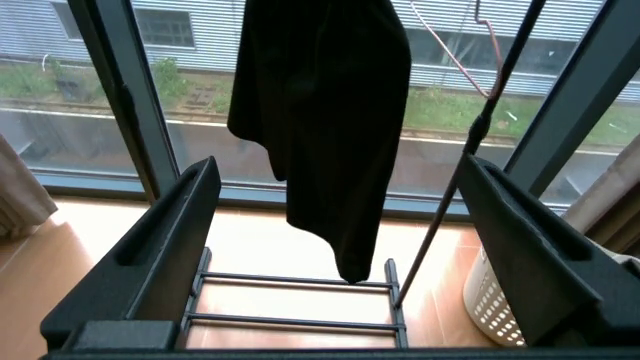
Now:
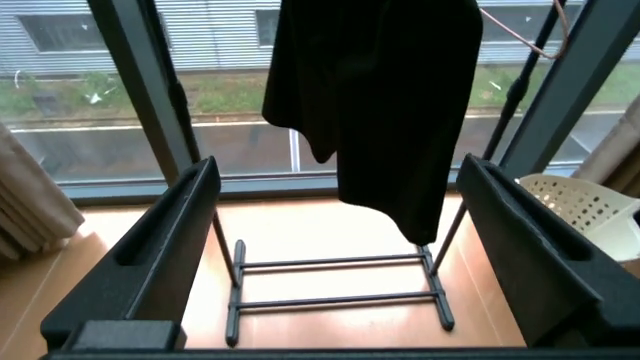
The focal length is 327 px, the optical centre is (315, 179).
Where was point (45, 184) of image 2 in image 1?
[18, 170]
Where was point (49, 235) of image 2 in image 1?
[19, 220]
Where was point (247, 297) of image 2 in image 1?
[202, 307]
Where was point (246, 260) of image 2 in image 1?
[209, 269]
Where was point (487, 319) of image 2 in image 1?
out of view
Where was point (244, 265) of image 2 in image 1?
[205, 274]
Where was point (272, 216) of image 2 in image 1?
[245, 226]
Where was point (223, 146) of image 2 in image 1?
[203, 151]
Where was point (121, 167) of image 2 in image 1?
[102, 160]
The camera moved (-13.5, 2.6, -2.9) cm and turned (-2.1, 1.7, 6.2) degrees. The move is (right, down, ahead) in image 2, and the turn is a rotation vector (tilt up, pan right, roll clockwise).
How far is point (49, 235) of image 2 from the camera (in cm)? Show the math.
In image 1: (19, 220)
Lens distortion: small
Corrected for the turn = (19, 220) rotated by (2.1, -1.7, -6.2) degrees = (8, 242)
Disparity in x = 8 - 49 = -41 px
Pixels from centre = 8 - 315 = -307 px
Depth = (focal length × move right - pixels from centre × move ahead) / disparity = (327 × (-13.5) - (-307) × (-2.9)) / (-41) = (-4414.5 - 890.3) / (-41) = -5304.8 / (-41) = 129.4 cm
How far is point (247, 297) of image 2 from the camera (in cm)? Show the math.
In image 1: (202, 307)
Lens distortion: small
Corrected for the turn = (202, 307) rotated by (2.1, -1.7, -6.2) degrees = (207, 306)
Disparity in x = 207 - 247 = -40 px
Pixels from centre = 207 - 315 = -108 px
Depth = (focal length × move right - pixels from centre × move ahead) / disparity = (327 × (-13.5) - (-108) × (-2.9)) / (-40) = (-4414.5 - 313.2) / (-40) = -4727.7 / (-40) = 118.2 cm
